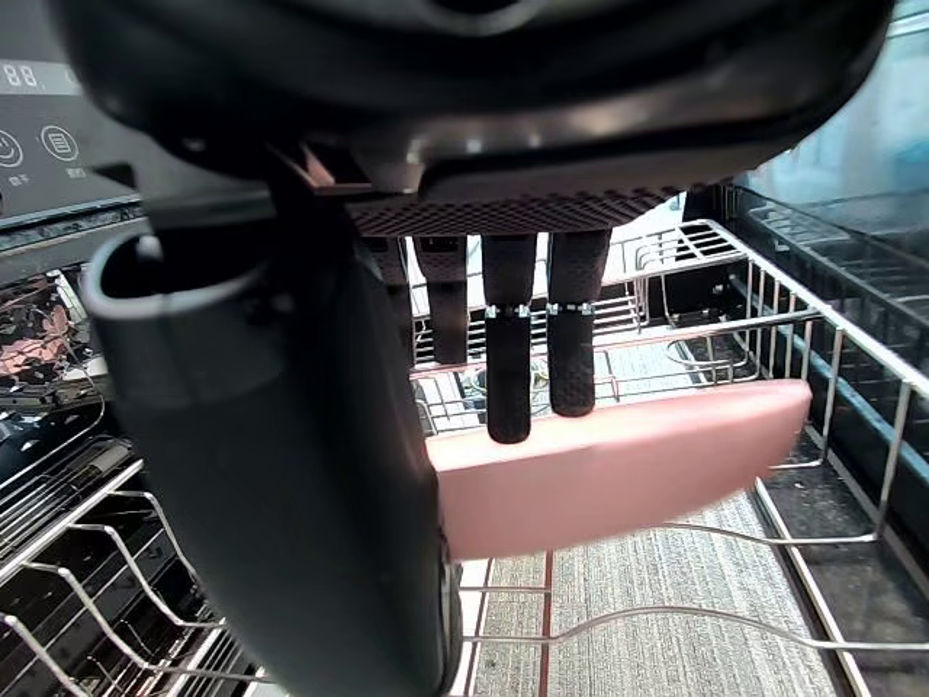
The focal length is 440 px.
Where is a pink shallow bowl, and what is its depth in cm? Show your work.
Pixel: (624, 468)
Edge pixels: (616, 407), (638, 527)
Size in the image = √((638 − 616)² + (527 − 407)²) = 122 px
True size ≈ 3.0 cm
Distance = focal length × true size ÷ size in the image = 440 × 3.0 ÷ 122 = 10.8 cm
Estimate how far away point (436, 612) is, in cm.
8.0
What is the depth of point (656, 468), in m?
0.108
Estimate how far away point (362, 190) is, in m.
0.064
